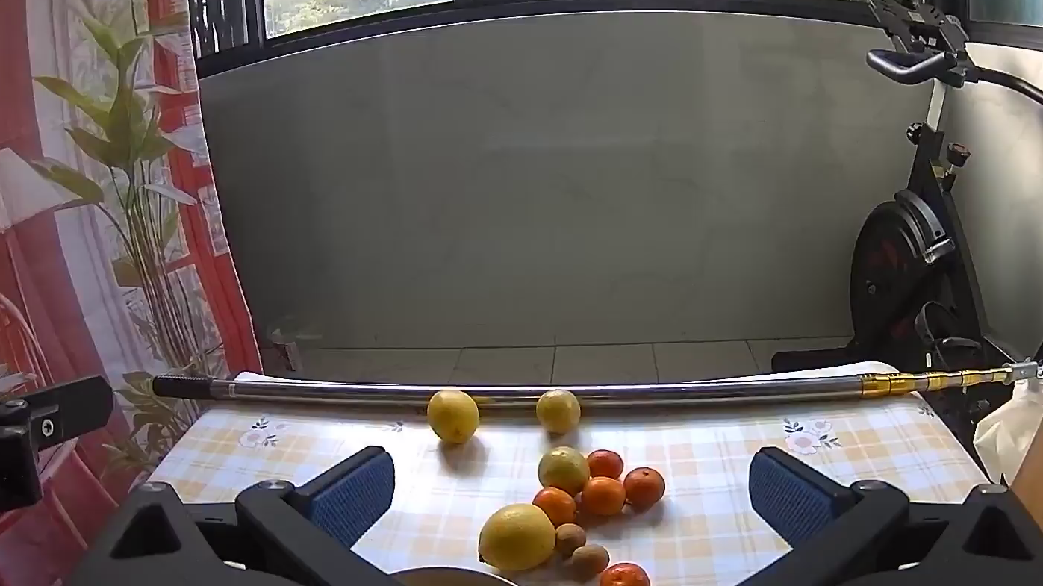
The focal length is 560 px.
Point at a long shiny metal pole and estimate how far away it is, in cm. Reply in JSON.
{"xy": [647, 393], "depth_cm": 61.5}
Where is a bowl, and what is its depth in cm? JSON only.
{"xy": [461, 584], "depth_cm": 39.3}
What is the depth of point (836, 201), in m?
1.466
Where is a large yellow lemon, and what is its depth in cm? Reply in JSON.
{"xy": [517, 536], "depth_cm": 40.8}
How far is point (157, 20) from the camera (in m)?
0.721
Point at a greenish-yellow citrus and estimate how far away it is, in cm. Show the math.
Pixel: (564, 469)
Endpoints: (539, 461), (589, 477)
Span in the image = sqrt((589 - 539)**2 + (477 - 461)**2) = 52 px
True span ~ 4.7 cm
Depth = focal length * true span / span in the image = 560 * 4.7 / 52 = 50.6 cm
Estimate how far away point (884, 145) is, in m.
1.380
